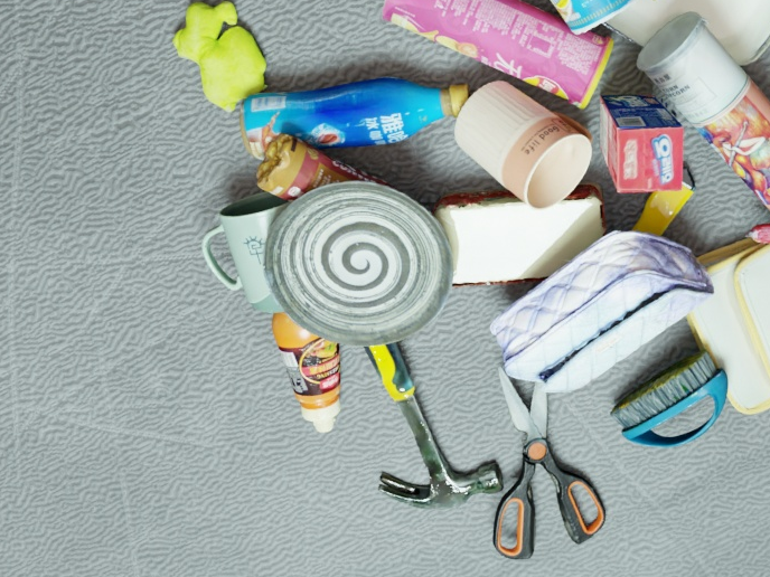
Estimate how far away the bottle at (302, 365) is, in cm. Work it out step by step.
Edge pixels: (283, 312), (325, 432)
Physical size: about 13.2 cm
Size in pixels = sqrt((325 - 283)^2 + (432 - 312)^2) = 127 px
Focal length: about 1030 px
Distance from the camera = focal length * physical size / size in pixels = 1030 * 13.2 / 127 = 107.1 cm
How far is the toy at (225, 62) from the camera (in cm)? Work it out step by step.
Edge pixels: (191, 3), (250, 95)
Physical size: about 10.7 cm
Size in pixels = sqrt((250 - 191)^2 + (95 - 3)^2) = 109 px
Distance from the camera = focal length * physical size / size in pixels = 1030 * 10.7 / 109 = 101.1 cm
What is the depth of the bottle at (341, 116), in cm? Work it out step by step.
Edge pixels: (240, 124), (465, 100)
Physical size: about 21.8 cm
Size in pixels = sqrt((465 - 240)^2 + (124 - 100)^2) = 226 px
Distance from the camera = focal length * physical size / size in pixels = 1030 * 21.8 / 226 = 99.4 cm
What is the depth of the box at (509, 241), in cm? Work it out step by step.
Edge pixels: (435, 216), (603, 203)
Physical size: about 16.5 cm
Size in pixels = sqrt((603 - 435)^2 + (216 - 203)^2) = 169 px
Distance from the camera = focal length * physical size / size in pixels = 1030 * 16.5 / 169 = 100.6 cm
